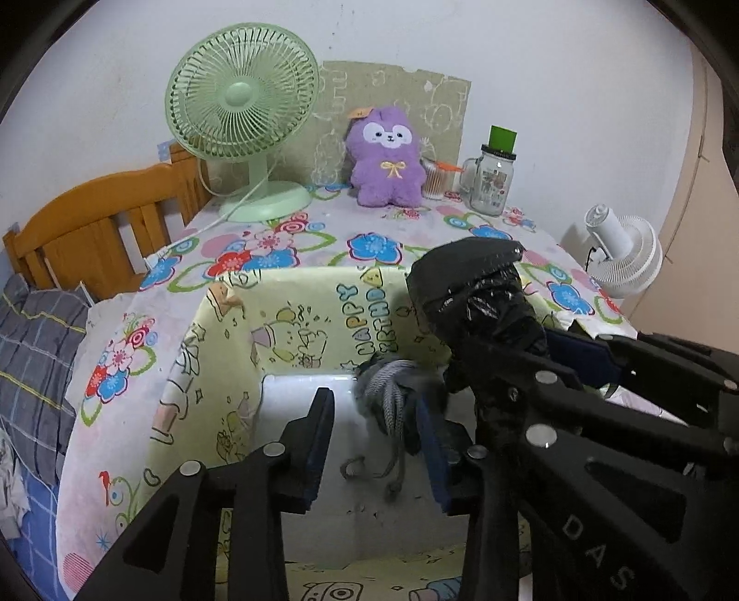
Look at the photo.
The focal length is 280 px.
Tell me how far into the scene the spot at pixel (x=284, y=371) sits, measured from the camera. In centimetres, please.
Roughly 19.3 cm.
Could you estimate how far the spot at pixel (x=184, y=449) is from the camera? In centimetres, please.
It's 8.5 cm away.
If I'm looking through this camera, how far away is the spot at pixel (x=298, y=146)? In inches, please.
It's roughly 19.3 in from the lens.
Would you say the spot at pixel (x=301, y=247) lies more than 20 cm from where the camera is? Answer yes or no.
Yes
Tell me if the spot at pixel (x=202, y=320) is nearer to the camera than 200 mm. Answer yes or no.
Yes
